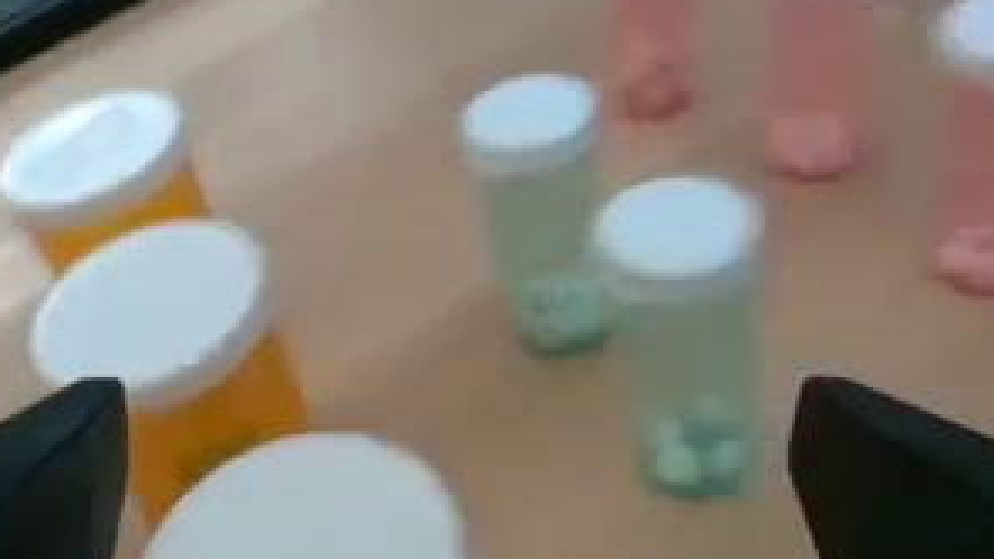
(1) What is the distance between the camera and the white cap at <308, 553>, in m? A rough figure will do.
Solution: Somewhere near 0.14 m.
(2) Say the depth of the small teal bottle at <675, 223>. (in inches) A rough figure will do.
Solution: I'd estimate 7 in.
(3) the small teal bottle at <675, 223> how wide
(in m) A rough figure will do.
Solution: Roughly 0.02 m.
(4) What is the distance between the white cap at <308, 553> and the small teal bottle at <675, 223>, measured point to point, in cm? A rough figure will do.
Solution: Approximately 9 cm.
